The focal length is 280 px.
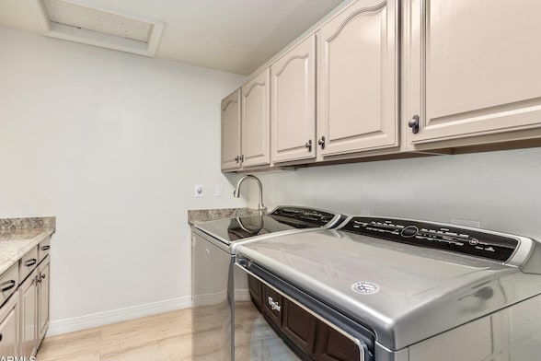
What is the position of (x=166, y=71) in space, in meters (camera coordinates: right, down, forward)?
(-0.99, -1.03, 2.67)

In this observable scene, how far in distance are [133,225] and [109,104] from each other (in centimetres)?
108

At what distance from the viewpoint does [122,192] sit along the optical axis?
251cm

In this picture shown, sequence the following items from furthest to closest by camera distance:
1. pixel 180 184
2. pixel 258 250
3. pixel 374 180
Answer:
pixel 180 184
pixel 374 180
pixel 258 250

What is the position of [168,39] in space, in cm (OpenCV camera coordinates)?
(-82, -113, 227)

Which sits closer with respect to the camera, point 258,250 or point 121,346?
point 258,250

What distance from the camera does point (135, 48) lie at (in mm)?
2430

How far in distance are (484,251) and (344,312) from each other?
56 cm

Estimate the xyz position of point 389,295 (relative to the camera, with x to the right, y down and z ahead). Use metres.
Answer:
(0.27, 0.26, 0.65)

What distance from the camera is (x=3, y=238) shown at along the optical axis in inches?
74.0

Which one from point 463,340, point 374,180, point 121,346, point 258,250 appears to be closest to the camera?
point 463,340

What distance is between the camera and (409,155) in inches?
50.9

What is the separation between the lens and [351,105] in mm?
1303

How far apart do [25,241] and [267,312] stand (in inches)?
68.4

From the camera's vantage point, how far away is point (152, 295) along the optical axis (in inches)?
103

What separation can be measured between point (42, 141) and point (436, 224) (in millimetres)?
2734

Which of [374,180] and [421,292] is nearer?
[421,292]

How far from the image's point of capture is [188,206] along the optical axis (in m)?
2.77

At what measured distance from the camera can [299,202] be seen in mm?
2233

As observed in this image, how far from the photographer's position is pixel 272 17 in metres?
1.99

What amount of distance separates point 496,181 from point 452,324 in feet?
2.44

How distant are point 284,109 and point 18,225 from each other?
2.18 metres
